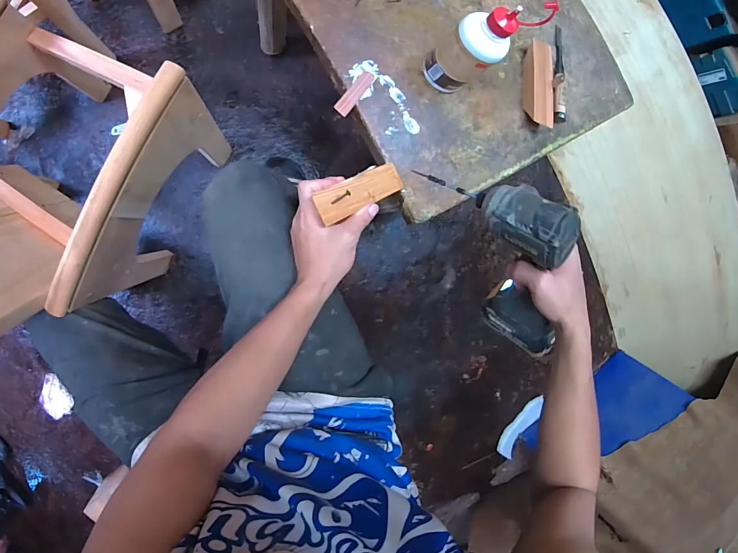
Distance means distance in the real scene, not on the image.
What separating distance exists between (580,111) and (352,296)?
711 millimetres

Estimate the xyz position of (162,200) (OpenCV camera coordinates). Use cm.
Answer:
(-55.4, -20.4, 93.7)

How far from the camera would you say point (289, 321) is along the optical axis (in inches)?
16.39

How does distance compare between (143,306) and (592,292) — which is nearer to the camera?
(143,306)

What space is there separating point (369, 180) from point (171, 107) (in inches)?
11.42

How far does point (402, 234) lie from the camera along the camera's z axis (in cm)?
112.3

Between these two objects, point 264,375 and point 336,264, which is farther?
point 336,264

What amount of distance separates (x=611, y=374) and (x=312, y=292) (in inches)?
54.62

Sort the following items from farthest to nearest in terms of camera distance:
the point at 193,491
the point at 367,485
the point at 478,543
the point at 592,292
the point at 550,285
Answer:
the point at 592,292, the point at 478,543, the point at 550,285, the point at 367,485, the point at 193,491

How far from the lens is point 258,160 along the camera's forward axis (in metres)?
0.985

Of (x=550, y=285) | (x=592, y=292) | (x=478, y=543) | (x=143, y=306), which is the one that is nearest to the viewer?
(x=550, y=285)

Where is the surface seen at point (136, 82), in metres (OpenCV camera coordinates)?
(-0.378, -0.323, 0.506)

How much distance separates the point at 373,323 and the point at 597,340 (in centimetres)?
89.3

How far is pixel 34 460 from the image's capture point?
0.961 metres

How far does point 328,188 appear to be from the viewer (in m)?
0.443

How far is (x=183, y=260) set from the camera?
0.990 m

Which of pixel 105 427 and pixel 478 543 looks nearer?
pixel 105 427

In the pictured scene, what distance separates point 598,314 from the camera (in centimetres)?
135.1

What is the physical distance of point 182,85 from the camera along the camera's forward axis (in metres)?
0.435

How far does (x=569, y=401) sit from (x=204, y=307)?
94.7 cm

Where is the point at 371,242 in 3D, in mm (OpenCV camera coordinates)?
(6, -89, 1041)

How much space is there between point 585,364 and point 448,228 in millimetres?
823

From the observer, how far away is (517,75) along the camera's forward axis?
0.578m
